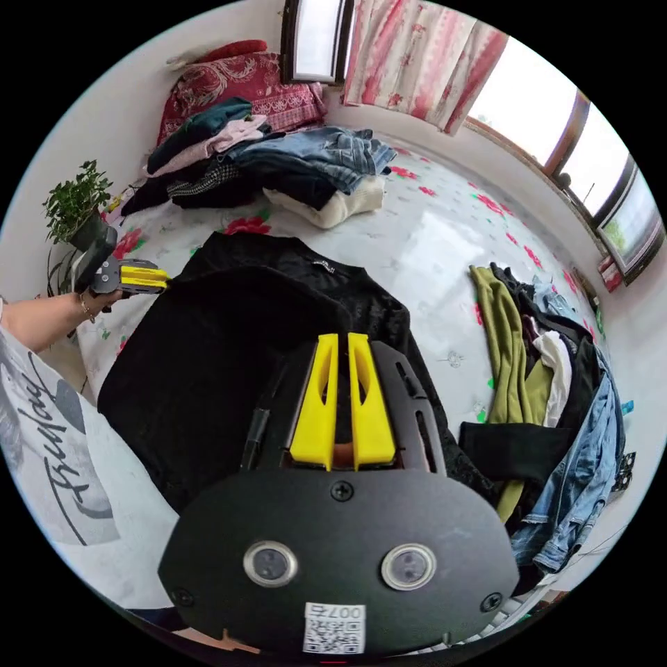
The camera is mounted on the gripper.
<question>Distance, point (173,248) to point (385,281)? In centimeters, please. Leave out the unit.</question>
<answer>54.4</answer>
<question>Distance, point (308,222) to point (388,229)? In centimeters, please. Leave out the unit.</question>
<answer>20.4</answer>
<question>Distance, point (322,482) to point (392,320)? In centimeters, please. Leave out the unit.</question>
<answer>30.3</answer>
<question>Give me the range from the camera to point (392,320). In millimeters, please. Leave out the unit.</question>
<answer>321</answer>
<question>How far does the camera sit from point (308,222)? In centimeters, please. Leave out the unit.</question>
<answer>42.9</answer>
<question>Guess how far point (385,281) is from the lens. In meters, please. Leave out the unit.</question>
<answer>0.377</answer>
